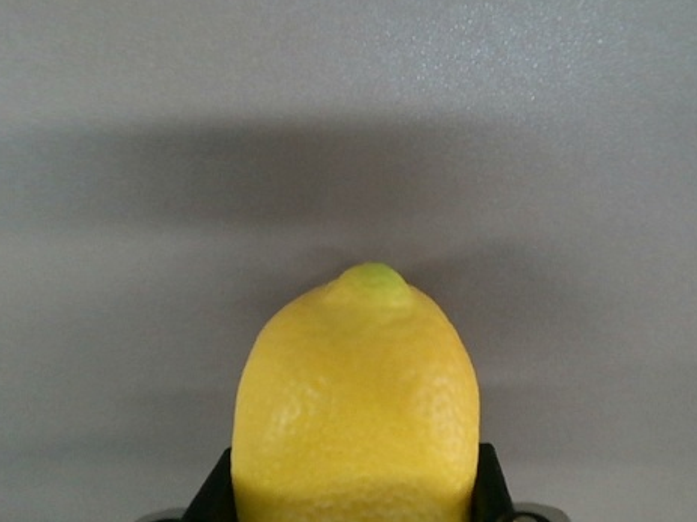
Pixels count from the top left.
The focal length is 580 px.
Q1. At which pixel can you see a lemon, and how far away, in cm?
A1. column 357, row 438, 12.8 cm

